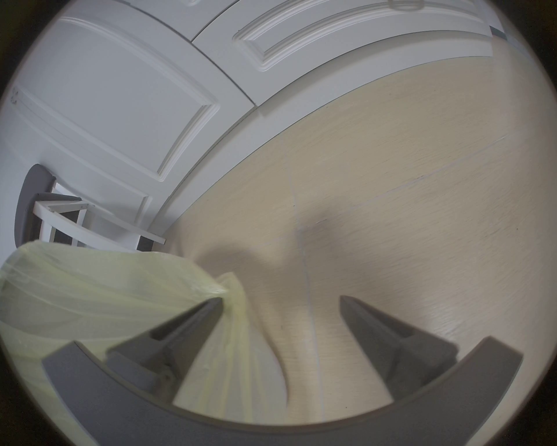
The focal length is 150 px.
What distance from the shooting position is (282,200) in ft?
0.756

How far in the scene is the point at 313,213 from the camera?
18.8 centimetres

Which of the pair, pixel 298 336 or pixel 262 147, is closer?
pixel 298 336

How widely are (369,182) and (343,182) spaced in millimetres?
33

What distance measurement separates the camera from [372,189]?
0.151 metres

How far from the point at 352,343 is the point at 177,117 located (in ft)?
1.517

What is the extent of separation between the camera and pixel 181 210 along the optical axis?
1.733ft

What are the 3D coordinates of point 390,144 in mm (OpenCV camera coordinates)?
(145, -102, 153)

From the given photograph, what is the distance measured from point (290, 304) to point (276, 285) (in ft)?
0.098

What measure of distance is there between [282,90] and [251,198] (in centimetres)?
22.5

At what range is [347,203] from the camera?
0.164 metres

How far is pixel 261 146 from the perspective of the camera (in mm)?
353

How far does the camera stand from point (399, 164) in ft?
0.454

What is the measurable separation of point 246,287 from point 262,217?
4.38 inches

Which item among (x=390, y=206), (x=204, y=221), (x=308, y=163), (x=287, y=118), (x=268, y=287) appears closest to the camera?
(x=390, y=206)

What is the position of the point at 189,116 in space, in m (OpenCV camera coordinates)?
(-0.189, -0.228, 0.250)

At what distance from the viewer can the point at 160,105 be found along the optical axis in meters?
0.209

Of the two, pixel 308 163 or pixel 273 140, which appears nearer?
pixel 308 163

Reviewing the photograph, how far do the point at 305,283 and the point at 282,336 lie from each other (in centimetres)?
6.9

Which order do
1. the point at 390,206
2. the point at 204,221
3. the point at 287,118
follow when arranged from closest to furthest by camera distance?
the point at 390,206, the point at 287,118, the point at 204,221

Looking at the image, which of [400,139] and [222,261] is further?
[222,261]

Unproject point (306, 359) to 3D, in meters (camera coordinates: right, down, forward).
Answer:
(0.029, 0.141, 0.120)

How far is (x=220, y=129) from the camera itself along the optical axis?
29.2 centimetres
